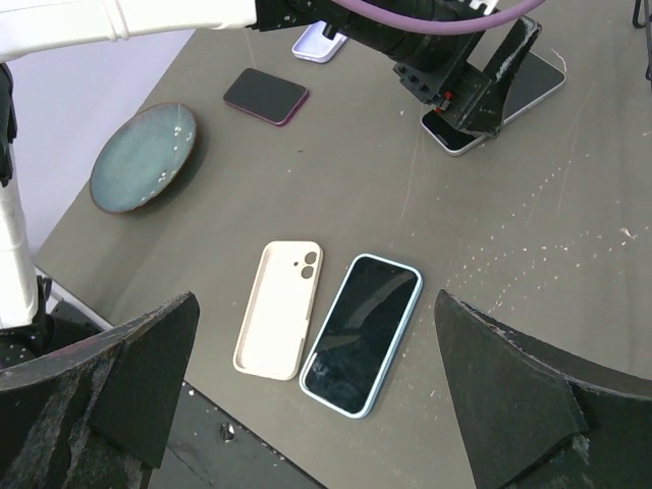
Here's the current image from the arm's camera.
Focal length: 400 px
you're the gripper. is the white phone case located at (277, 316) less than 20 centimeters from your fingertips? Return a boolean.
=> false
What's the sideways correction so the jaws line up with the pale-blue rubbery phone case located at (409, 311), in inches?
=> Measured sideways from the fingers, the position of the pale-blue rubbery phone case located at (409, 311) is 3.2 inches right.
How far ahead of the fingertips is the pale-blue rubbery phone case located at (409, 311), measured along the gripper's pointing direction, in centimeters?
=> Ignoring sideways offset, the pale-blue rubbery phone case located at (409, 311) is ahead of the fingertips along the gripper's pointing direction by 11.5 centimeters.
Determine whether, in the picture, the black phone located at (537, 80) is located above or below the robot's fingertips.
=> In the picture, the black phone located at (537, 80) is above the robot's fingertips.
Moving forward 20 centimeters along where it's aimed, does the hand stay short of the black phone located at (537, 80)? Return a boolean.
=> true
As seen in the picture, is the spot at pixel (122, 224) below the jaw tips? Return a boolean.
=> False.
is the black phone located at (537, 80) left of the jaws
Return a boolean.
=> false
